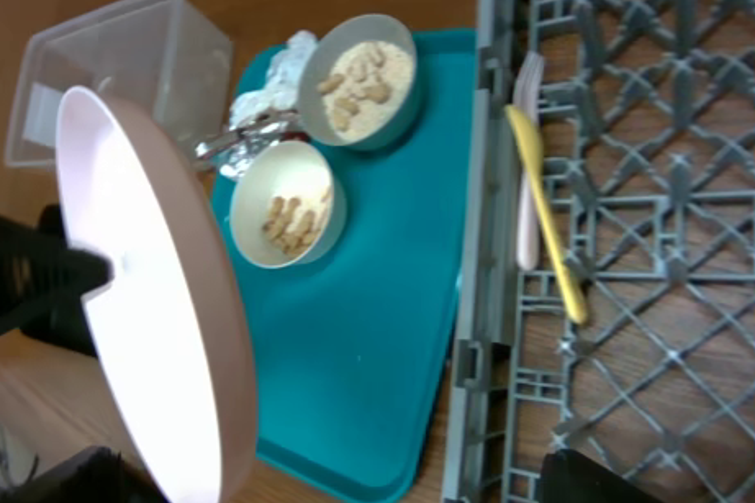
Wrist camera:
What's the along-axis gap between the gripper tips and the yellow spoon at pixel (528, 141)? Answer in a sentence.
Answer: In the gripper's forward direction, the gap from the tips to the yellow spoon measures 0.295 m.
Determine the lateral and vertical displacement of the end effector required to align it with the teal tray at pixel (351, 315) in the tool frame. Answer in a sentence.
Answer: Move the gripper 0.017 m to the right and 0.158 m down.
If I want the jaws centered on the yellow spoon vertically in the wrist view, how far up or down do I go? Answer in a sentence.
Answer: On the wrist cam picture, the yellow spoon is away from where the fingers aim, vertically, by 0.008 m up.
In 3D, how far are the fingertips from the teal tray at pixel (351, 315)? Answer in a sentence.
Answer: The teal tray is located 0.390 m from the end effector's fingertips.
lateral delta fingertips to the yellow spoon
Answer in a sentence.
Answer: Seen from the wrist camera, the yellow spoon is offset from the fingertips by 0.133 m to the right.
